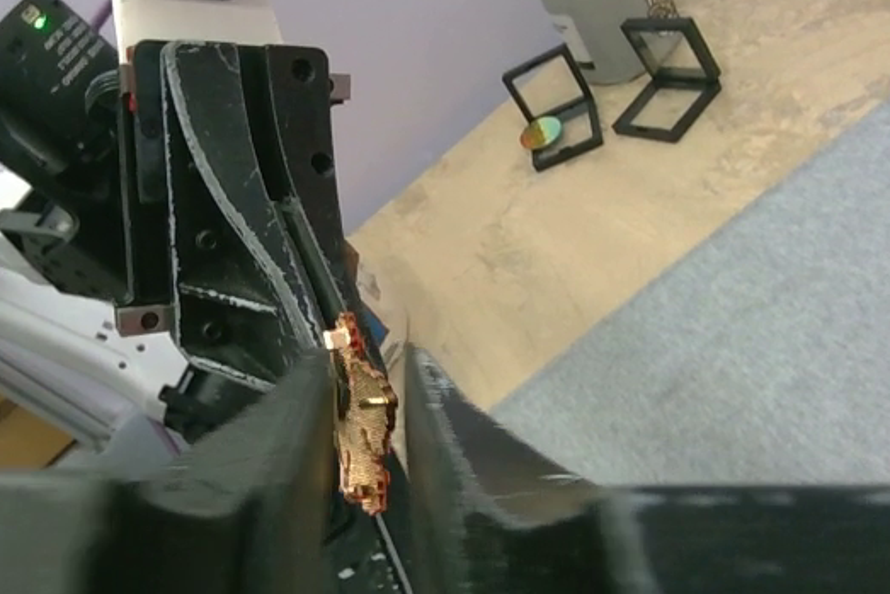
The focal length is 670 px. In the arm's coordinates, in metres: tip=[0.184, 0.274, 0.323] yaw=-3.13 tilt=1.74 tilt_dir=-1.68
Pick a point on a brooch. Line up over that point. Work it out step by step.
Brooch: pixel (363, 429)
Spot straight below the gripper: (373, 366)
Gap right in the image ≈ -0.007 m
Gap up in the image ≈ -0.011 m
Image right, in the arm's axes = (cos(yaw), sin(yaw)) = (cos(-3.13), sin(-3.13)) = (-1.000, -0.012)
Image up, in the arm's axes = (-sin(yaw), cos(yaw)) = (0.012, -1.000)
Move = gap right × image right + gap up × image up = -0.007 × (-1.000, -0.012) + (-0.011) × (0.012, -1.000) = (0.007, 0.011) m
Target = tip + move = (0.184, 0.274) + (0.007, 0.011) = (0.191, 0.285) m
Distance to move = √(0.007² + 0.011²) = 0.013 m
Lined up already (within 0.02 m)? 0.013 < 0.02, so yes
